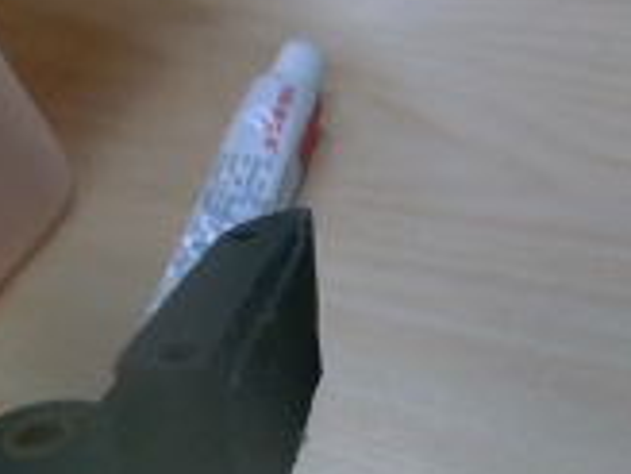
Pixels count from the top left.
pixel of the small white tube = (240, 163)
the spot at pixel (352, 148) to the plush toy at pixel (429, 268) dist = not in view
range to the spot at pixel (121, 90) = 297 mm
distance from camera to the spot at pixel (502, 337) = 198 mm
